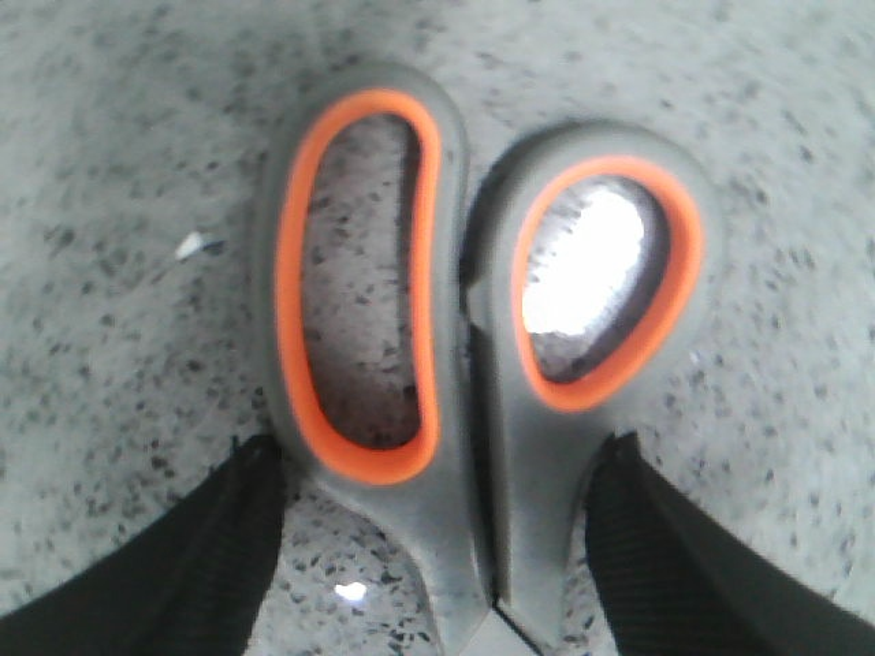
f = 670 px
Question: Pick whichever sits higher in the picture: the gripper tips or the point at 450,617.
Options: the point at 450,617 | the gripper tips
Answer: the gripper tips

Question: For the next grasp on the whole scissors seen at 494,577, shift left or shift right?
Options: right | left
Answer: right

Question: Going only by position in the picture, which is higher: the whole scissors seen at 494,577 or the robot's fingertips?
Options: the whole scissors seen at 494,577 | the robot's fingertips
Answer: the robot's fingertips

